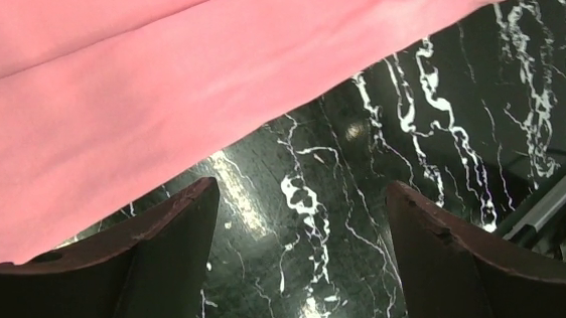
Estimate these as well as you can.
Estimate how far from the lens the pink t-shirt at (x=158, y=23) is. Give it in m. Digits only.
0.255
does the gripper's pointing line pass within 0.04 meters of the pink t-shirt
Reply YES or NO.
NO.
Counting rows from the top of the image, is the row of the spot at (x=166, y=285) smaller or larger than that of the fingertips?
Larger.
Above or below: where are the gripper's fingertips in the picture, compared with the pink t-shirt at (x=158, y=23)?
Below.
